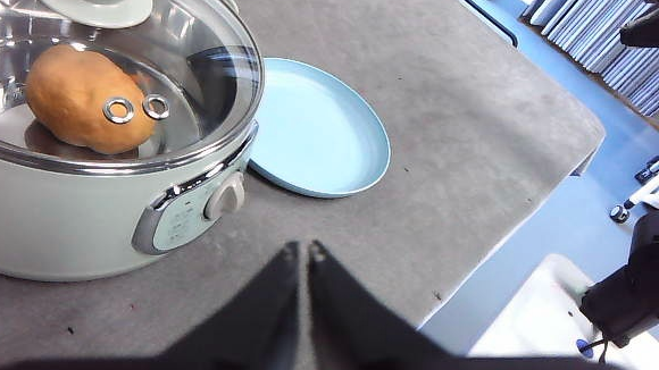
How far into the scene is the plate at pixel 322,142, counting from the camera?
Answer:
56.7 cm from the camera.
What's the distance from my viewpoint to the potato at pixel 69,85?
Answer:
About 35.2 cm.
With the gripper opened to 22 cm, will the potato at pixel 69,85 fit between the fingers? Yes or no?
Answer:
Yes.
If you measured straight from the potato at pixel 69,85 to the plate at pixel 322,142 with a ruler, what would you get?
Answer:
~28.2 cm
